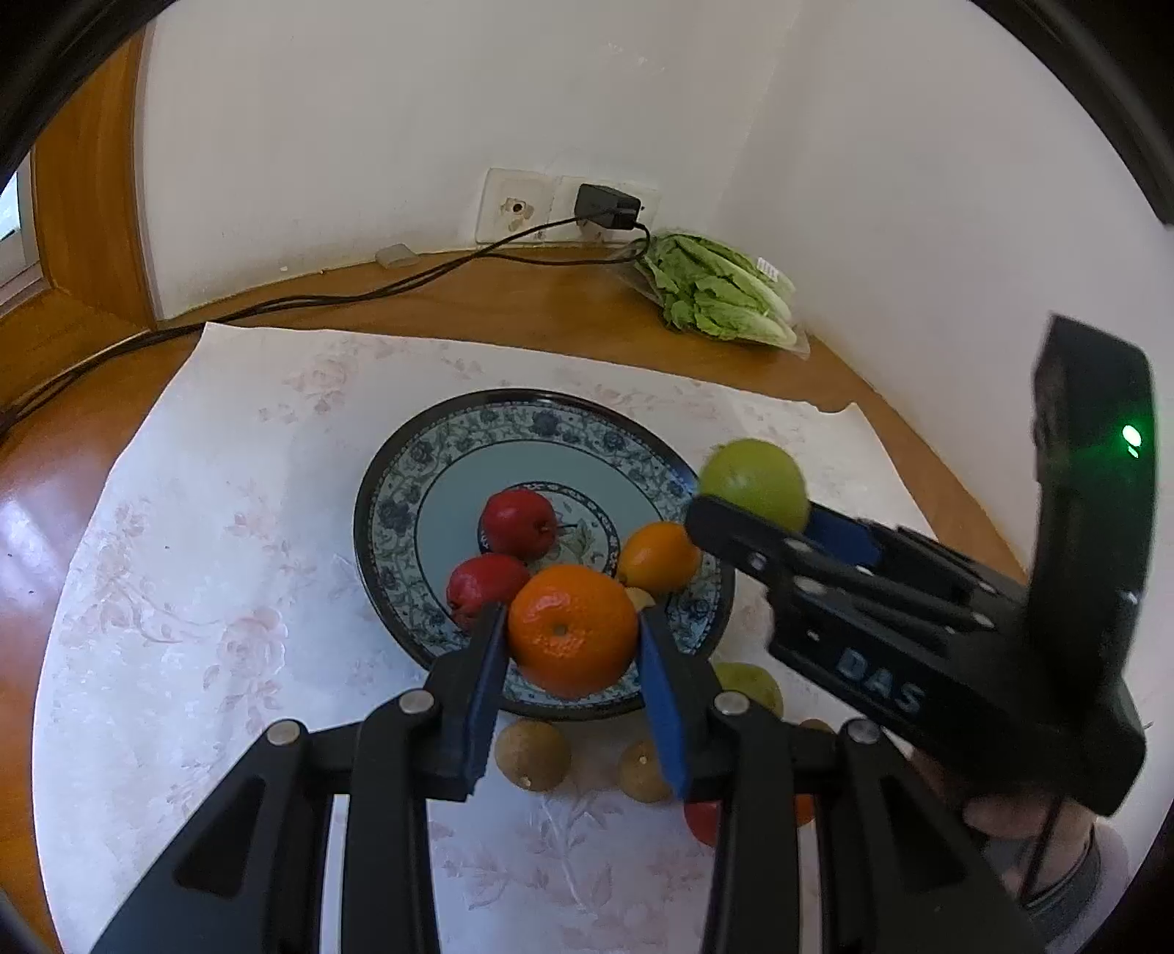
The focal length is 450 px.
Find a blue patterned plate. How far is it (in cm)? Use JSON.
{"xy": [412, 507], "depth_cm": 19.4}
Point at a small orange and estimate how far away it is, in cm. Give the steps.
Location: (657, 558)
Edges: (637, 530), (677, 591)
Size in pixels = √((677 - 637)² + (591 - 530)²) = 73 px
Actual size ≈ 3.2 cm
Depth = focal length × actual size / size in pixels = 450 × 3.2 / 73 = 19.7 cm
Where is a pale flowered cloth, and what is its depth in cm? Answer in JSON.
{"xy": [206, 588], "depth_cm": 14.6}
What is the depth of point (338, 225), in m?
0.31
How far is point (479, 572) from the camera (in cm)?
15.4
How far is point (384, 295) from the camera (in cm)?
32.2
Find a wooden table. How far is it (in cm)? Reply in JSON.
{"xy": [514, 309], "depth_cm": 35.3}
